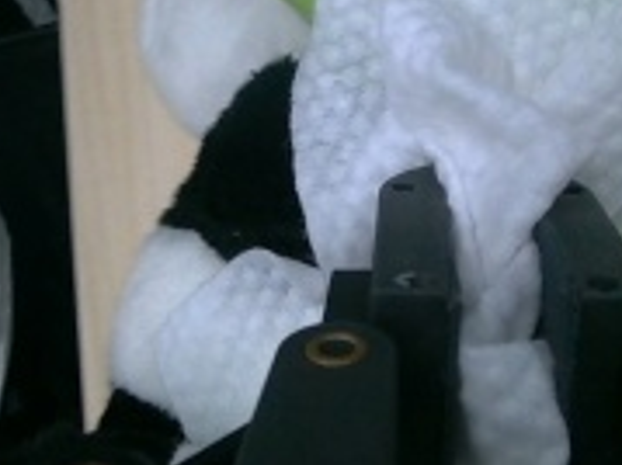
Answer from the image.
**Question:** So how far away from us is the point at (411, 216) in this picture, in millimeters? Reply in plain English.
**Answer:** From where the picture was taken, the point at (411, 216) is about 89mm away.

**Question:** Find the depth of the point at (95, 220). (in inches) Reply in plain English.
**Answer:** The estimated depth of the point at (95, 220) from the camera is 9.9in.

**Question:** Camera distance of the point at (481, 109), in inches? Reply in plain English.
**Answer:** The z-distance from the camera to the point at (481, 109) is 3.8in.

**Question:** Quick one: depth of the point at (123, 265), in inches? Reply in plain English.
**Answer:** The camera is separated from the point at (123, 265) by 9.7in.

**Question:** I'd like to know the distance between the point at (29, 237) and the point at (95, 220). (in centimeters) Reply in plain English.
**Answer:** From the point at (29, 237) to the point at (95, 220) it is 13.3cm.

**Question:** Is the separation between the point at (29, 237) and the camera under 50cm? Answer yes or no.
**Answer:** yes

